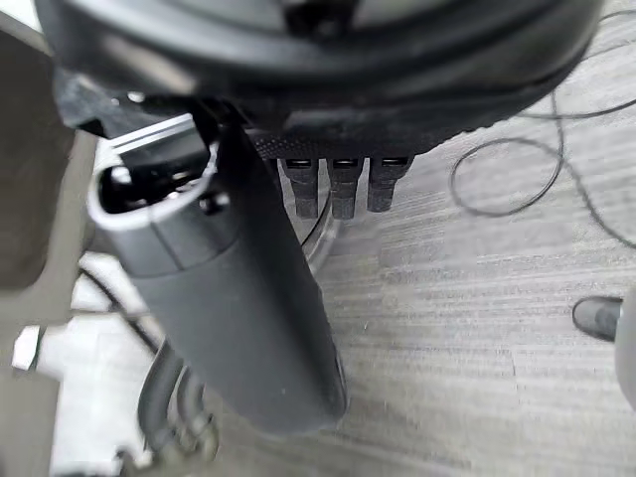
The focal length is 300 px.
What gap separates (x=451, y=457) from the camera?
558 millimetres

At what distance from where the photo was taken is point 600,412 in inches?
17.71

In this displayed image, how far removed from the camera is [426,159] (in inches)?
26.79

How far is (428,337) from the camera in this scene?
0.61 metres

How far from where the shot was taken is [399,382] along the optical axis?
63.4cm

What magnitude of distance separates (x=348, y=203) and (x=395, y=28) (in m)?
0.13

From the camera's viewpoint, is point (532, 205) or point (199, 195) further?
point (532, 205)

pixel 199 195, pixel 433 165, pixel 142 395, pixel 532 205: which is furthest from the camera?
pixel 433 165

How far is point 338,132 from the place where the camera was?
0.07m

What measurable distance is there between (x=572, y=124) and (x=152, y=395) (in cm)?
81.7

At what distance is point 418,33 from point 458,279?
623 millimetres

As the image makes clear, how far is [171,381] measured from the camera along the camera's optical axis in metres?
0.45

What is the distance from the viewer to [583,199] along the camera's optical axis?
0.50m

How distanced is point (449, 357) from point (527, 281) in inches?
7.83

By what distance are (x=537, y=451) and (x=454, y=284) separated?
11.60 inches

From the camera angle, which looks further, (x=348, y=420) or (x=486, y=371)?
(x=348, y=420)

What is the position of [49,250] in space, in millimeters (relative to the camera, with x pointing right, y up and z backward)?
(-238, -5, -262)

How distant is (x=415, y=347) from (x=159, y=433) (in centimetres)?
47.3

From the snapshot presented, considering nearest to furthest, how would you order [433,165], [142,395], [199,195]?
[199,195]
[142,395]
[433,165]

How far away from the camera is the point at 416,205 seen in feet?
2.22

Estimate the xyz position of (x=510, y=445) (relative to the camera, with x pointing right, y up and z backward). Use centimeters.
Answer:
(31.9, -34.1, -50.9)

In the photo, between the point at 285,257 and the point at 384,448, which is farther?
the point at 384,448

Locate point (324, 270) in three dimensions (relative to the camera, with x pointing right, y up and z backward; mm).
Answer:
(5, -70, -800)
